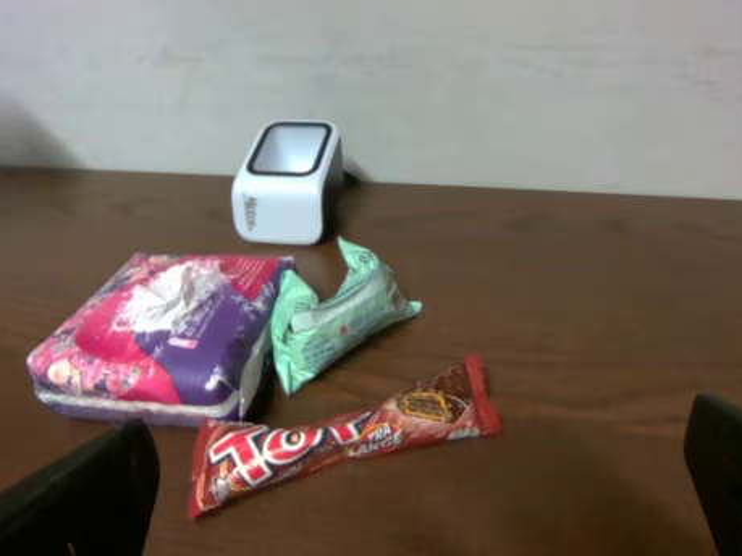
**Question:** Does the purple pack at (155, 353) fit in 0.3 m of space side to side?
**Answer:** Yes.

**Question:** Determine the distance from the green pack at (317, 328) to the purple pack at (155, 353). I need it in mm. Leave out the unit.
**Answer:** 92

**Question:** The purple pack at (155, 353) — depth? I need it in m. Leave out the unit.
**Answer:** 0.288

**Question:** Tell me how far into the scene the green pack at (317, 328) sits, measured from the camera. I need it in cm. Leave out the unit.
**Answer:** 32.7

